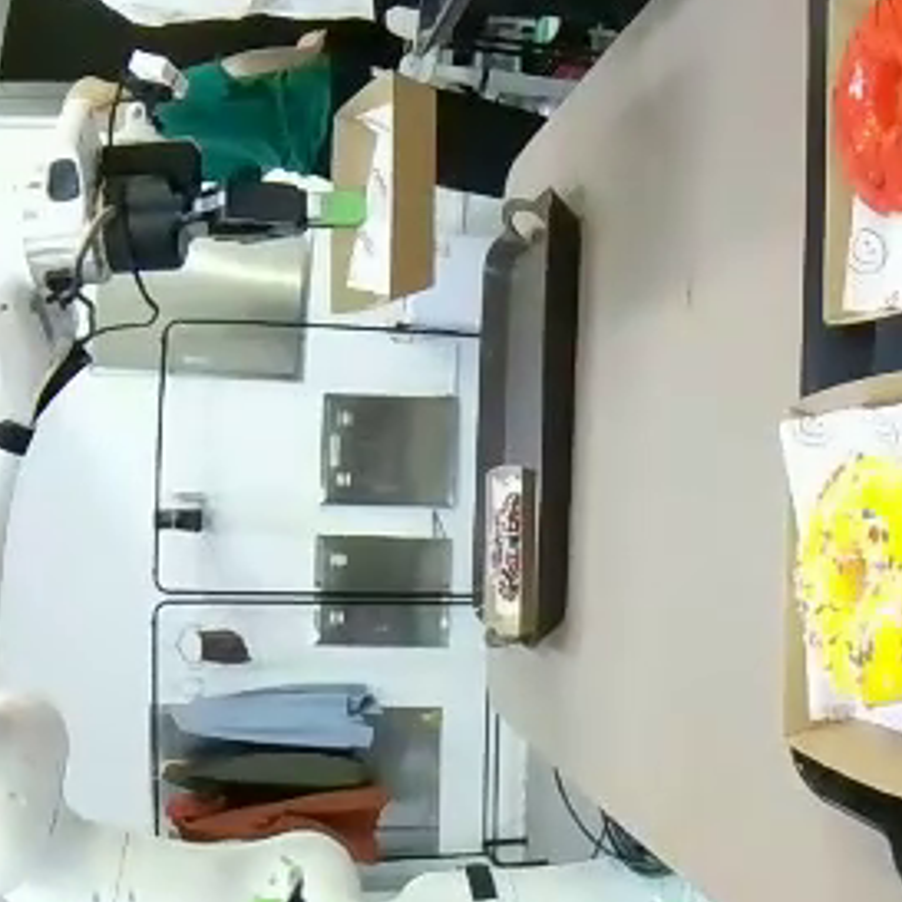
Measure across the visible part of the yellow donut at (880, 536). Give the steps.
Real size ≈ 8.7 cm
Edge pixels: (875, 457), (875, 702)
Size in pixels = 702 − 457 = 245 px
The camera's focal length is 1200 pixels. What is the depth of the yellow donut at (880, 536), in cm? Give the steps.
Depth = focal length × real size / size in pixels = 1200 × 8.7 / 245 = 42.6 cm
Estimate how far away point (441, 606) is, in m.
4.46
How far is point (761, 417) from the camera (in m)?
0.61
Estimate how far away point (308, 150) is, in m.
2.77
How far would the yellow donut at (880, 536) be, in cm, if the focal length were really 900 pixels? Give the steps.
Depth = focal length × real size / size in pixels = 900 × 8.7 / 245 = 32.0 cm
